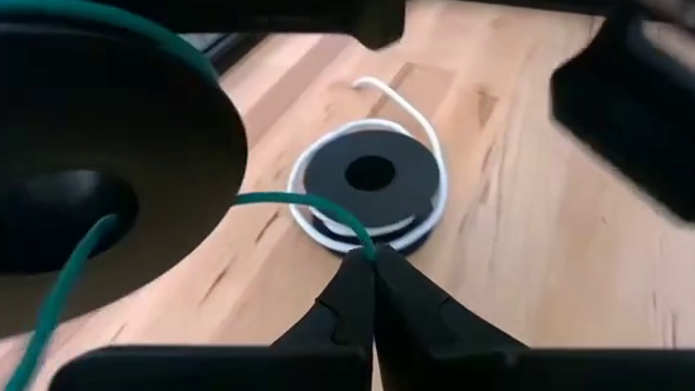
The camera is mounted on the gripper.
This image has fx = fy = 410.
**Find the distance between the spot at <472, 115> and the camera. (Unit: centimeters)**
about 28.2 cm

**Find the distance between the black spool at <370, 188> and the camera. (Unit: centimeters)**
about 21.0 cm

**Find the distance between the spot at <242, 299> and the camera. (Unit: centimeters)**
about 19.9 cm

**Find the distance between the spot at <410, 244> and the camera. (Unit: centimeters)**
about 21.4 cm

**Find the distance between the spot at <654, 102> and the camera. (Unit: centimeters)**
about 6.2 cm

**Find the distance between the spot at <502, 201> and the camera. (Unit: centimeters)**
about 23.0 cm

